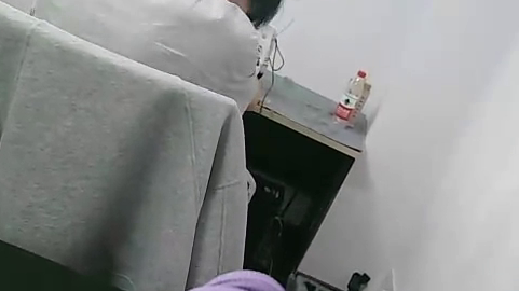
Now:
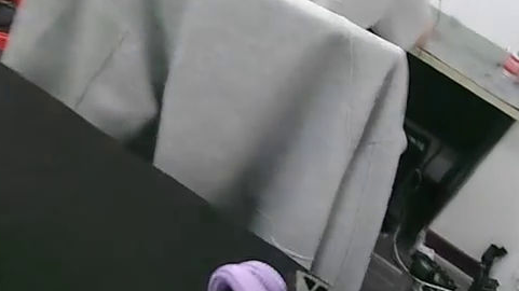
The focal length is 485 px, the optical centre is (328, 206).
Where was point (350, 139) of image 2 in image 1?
[200, 186]
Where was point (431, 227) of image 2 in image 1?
[299, 269]
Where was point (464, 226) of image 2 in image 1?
[329, 263]
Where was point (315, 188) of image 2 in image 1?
[173, 237]
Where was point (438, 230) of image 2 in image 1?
[305, 270]
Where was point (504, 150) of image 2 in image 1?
[350, 187]
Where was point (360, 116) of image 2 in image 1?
[207, 164]
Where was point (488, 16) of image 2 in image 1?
[314, 72]
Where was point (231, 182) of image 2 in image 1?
[83, 247]
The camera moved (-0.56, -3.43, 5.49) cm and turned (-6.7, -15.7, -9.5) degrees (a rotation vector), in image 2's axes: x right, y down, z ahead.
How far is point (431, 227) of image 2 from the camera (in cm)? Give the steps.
In image 1: (299, 269)
Lens distortion: small
With the camera's turn undone = (299, 269) rotated by (6.7, 15.7, 9.5) degrees = (427, 218)
Parallax in y = 218 − 227 = -9 px, too small to triangulate
Depth ≈ 208.7 cm
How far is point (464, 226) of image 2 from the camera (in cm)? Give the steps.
In image 1: (329, 263)
Lens distortion: small
With the camera's turn undone = (329, 263) rotated by (6.7, 15.7, 9.5) degrees = (459, 218)
Parallax in y = 218 − 226 = -8 px, too small to triangulate
Depth ≈ 202.2 cm
